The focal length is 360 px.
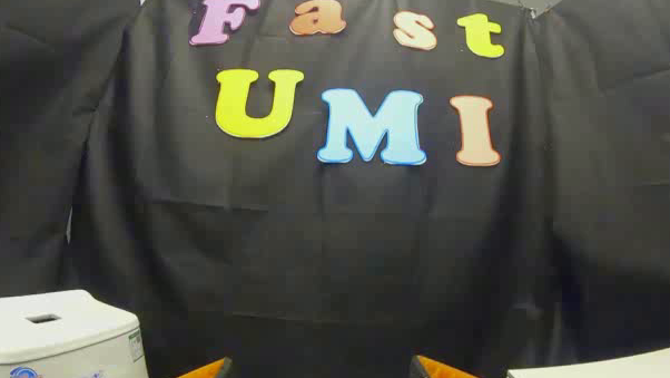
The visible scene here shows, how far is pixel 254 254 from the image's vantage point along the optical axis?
43.54 inches

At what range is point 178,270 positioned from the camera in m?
1.087

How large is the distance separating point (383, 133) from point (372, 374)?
2.993ft

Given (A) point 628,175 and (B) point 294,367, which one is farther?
(B) point 294,367

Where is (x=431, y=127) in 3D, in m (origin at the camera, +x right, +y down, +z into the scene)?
(0.323, -0.238, 1.183)

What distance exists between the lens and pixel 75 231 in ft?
3.551

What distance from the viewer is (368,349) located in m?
1.064

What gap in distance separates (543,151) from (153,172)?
1345mm

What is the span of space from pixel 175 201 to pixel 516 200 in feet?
3.734

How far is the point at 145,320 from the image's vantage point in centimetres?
105.1

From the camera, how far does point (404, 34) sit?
4.138 feet

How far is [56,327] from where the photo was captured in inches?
16.54

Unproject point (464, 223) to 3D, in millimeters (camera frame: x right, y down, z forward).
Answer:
(421, 124, 1126)

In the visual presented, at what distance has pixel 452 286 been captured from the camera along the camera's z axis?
1095mm

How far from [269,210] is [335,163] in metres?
0.268

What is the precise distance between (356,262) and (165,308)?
0.668m

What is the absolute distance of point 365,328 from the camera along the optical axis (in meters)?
1.074

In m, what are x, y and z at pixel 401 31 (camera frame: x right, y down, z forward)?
(0.254, -0.690, 1.263)

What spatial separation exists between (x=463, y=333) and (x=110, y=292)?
3.998 ft

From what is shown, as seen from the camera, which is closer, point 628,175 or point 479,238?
point 628,175
